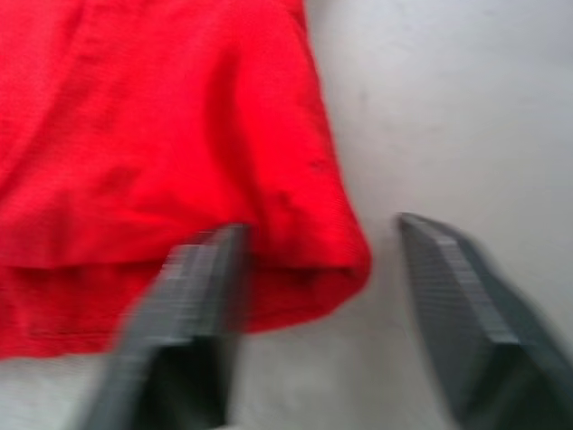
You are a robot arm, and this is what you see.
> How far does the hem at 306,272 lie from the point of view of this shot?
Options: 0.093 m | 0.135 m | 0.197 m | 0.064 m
0.093 m
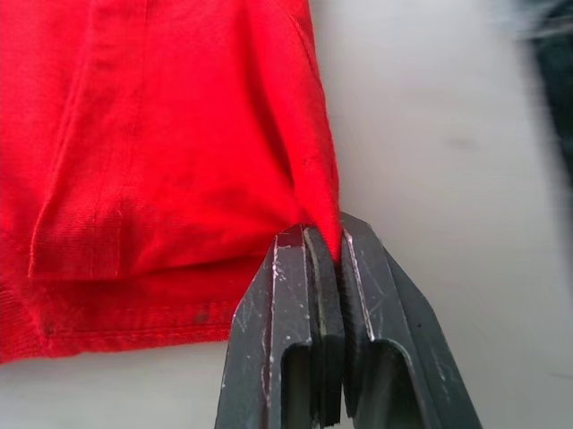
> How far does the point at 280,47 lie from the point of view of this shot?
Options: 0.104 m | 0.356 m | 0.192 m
0.104 m
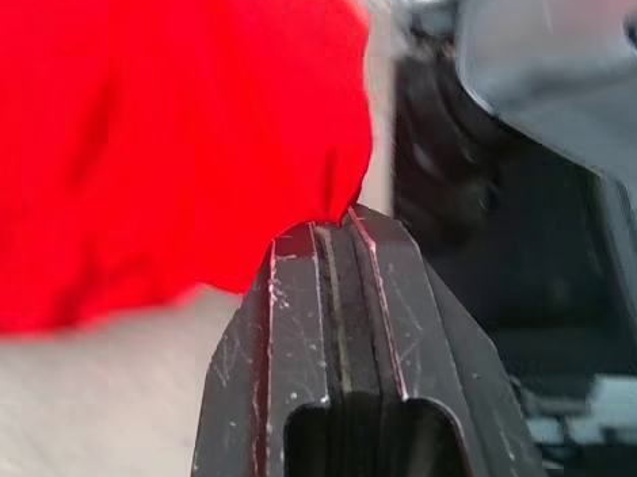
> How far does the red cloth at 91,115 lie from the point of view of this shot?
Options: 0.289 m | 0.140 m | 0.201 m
0.140 m
